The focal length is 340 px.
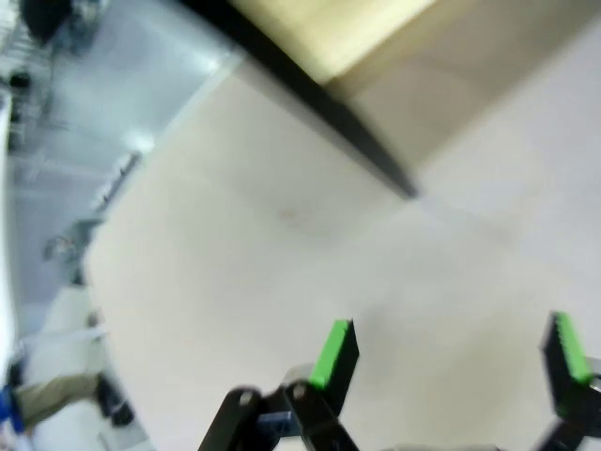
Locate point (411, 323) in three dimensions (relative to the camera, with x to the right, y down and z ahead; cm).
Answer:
(6.8, 5.2, 20.9)

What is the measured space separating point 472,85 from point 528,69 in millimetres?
54

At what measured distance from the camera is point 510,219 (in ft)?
0.652

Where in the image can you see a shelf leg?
(324, 108)

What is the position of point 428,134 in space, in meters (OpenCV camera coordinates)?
(0.084, -0.075, 0.217)

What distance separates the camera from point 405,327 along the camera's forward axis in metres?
0.210

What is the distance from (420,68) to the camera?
223 mm

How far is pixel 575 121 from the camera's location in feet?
0.620

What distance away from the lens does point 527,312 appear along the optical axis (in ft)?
0.625

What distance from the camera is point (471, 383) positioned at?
0.641 ft

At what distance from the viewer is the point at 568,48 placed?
0.191 meters

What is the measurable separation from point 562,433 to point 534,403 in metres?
0.156

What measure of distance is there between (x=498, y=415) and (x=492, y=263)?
10.7 centimetres

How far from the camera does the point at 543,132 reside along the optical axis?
19.6cm

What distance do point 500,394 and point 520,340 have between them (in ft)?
0.129
